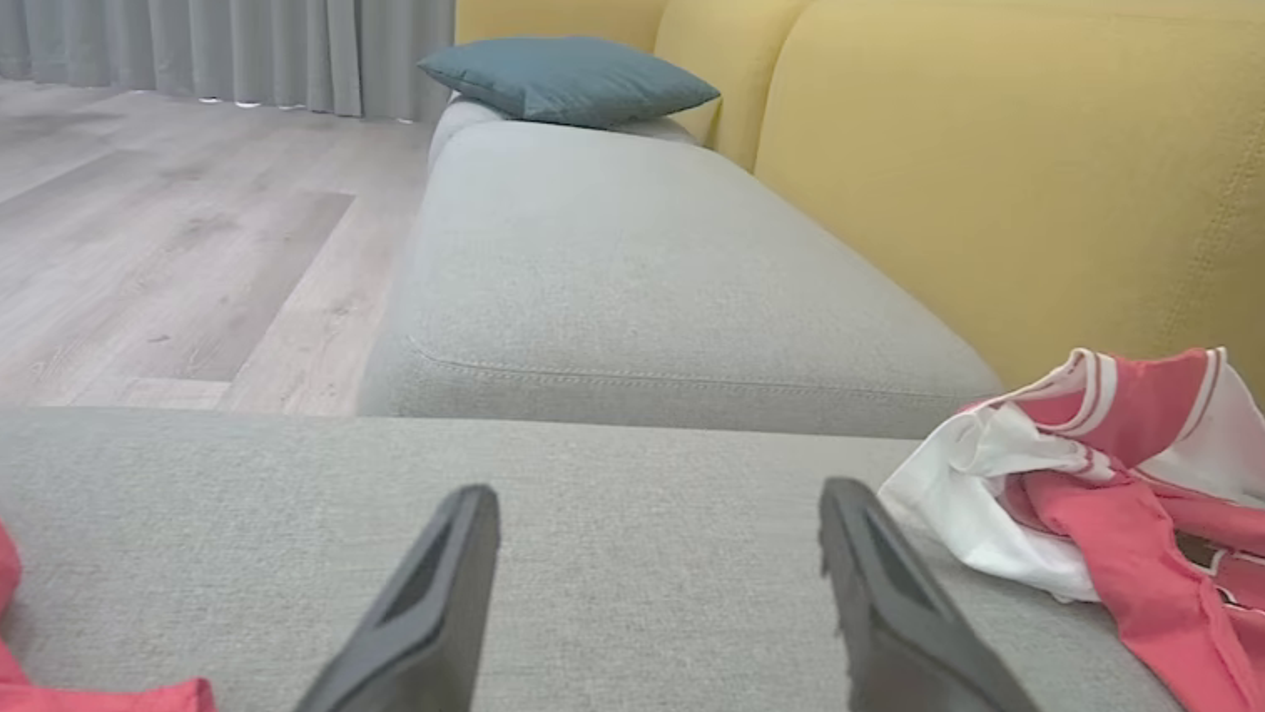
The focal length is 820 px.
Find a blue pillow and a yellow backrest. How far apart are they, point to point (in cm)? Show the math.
Blue pillow: at (567, 81), depth ~ 158.3 cm
Yellow backrest: at (1147, 172), depth ~ 64.2 cm
Offset across the image ~ 74.2 cm
Depth offset = 158.3 - 64.2 = 94.1 cm
Total distance = sqrt(offset across the image**2 + depth offset**2) = sqrt(74.2**2 + 94.1**2) = 119.8 cm
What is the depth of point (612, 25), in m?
2.60
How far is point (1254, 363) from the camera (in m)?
0.64
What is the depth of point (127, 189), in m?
2.00
